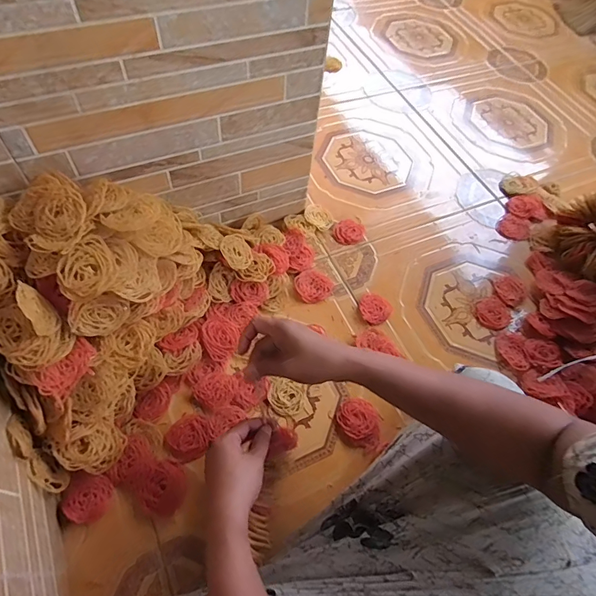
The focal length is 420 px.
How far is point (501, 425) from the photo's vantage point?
16.41 inches

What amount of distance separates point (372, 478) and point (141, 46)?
550 mm

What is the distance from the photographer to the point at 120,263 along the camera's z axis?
1.529 feet

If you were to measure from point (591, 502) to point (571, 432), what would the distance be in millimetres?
84

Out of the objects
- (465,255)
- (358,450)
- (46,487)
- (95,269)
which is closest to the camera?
(95,269)

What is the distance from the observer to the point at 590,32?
130.2 cm

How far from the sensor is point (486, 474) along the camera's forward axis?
1.468 feet

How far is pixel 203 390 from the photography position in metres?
0.61

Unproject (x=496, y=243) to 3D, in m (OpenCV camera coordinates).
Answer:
(0.383, -0.104, 0.811)

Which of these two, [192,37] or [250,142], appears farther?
[250,142]

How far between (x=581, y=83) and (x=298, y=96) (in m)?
1.02

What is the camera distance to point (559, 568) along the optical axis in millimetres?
413

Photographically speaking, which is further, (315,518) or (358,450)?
(358,450)

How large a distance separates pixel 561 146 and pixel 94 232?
1060 millimetres

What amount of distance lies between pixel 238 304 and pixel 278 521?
12.31 inches

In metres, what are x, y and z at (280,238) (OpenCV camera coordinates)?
(-0.031, -0.104, 0.741)

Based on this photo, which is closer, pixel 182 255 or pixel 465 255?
pixel 182 255

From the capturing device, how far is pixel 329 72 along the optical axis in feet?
3.63

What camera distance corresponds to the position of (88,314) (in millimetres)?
463

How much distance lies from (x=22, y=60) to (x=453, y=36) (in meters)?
1.22

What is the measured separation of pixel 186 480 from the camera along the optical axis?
54.7 cm

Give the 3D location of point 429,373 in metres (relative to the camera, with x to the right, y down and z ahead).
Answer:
(0.139, 0.080, 0.445)

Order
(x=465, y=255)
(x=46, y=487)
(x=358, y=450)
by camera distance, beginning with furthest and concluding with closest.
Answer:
(x=465, y=255), (x=358, y=450), (x=46, y=487)
